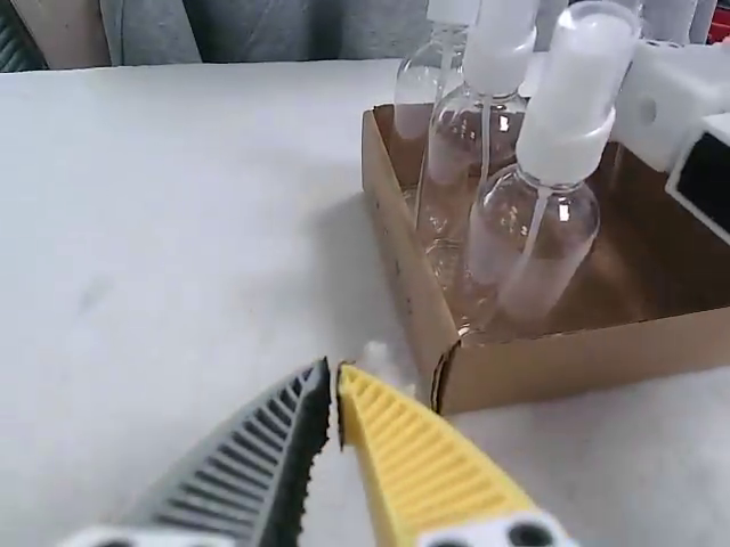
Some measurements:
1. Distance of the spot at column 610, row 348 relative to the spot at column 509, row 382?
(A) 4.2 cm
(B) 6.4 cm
(A) 4.2 cm
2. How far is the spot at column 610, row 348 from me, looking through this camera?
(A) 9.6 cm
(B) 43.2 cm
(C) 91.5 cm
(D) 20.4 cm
(D) 20.4 cm
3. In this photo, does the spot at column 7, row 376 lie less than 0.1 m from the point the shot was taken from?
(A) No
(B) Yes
(A) No
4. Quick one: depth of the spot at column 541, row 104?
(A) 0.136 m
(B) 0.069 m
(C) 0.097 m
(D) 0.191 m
(A) 0.136 m
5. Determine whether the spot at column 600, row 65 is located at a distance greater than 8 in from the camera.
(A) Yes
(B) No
(B) No
